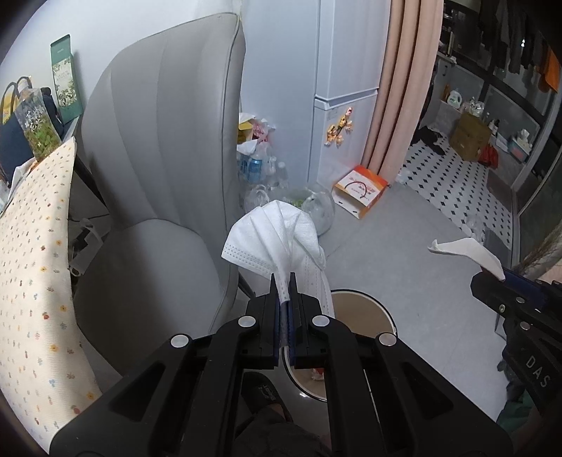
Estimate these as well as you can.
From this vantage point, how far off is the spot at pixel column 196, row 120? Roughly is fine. 25 centimeters
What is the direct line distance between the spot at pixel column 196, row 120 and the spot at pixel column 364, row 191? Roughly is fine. 97 centimeters
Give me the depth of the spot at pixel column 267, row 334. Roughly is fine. 8 centimeters
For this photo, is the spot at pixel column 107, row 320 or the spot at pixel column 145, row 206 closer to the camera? the spot at pixel column 107, row 320
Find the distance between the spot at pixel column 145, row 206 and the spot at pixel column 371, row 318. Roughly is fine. 64 centimeters
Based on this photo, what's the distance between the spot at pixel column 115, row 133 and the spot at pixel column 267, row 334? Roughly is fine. 53 centimeters
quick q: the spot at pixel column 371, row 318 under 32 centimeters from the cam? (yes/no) no
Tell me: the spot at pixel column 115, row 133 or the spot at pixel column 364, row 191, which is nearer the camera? the spot at pixel column 115, row 133
